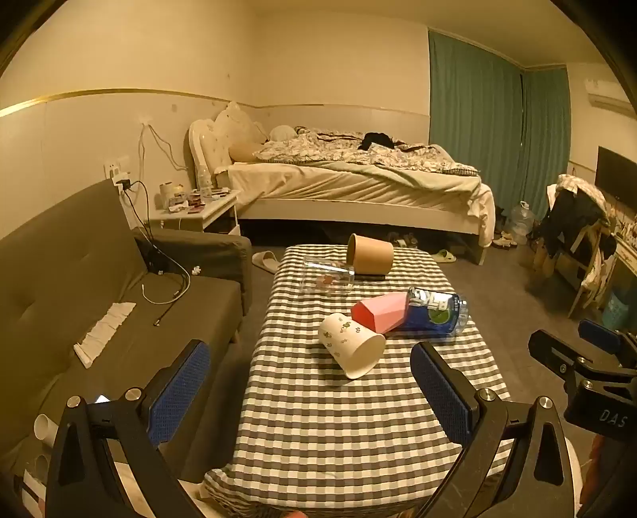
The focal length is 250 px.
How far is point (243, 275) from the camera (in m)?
0.907
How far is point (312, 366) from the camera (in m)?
0.336
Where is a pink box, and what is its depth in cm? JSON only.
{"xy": [381, 313], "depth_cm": 35.0}
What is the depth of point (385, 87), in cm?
215.4
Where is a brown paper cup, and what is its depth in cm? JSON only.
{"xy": [370, 256], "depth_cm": 49.1}
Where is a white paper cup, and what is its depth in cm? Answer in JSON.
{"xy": [357, 348], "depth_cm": 28.6}
